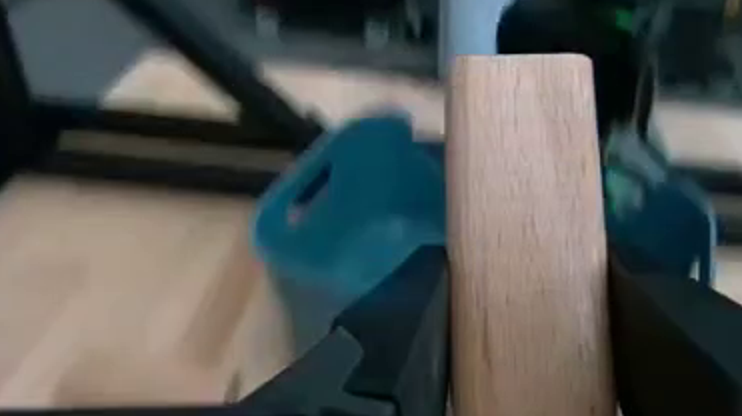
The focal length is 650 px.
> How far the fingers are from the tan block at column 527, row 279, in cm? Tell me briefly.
The distance from the fingertips to the tan block at column 527, row 279 is 1.5 cm.
